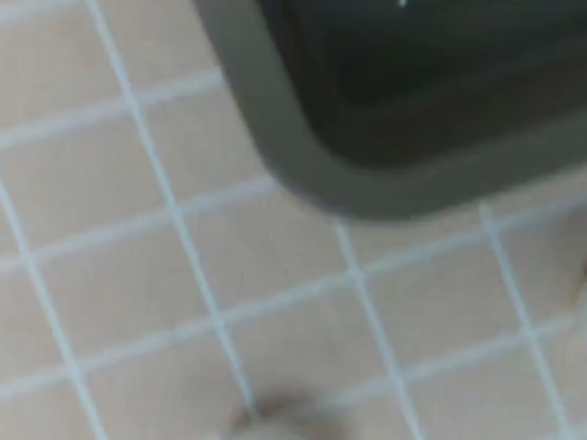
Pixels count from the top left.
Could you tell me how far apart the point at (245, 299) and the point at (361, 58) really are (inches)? approx 3.4 in
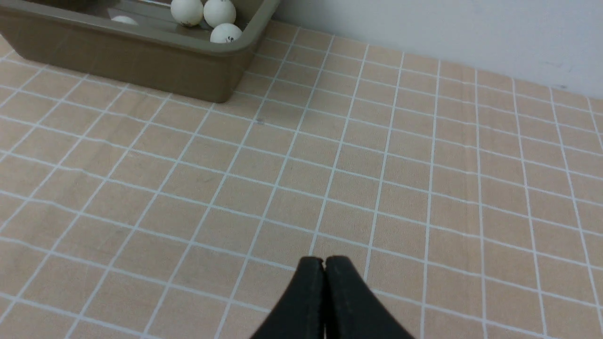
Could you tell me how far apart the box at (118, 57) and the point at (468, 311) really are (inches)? approx 15.8 in
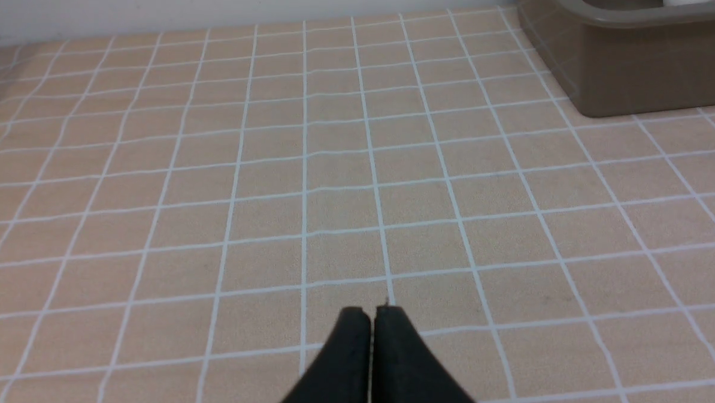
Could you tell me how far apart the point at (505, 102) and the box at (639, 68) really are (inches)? approx 3.6 in
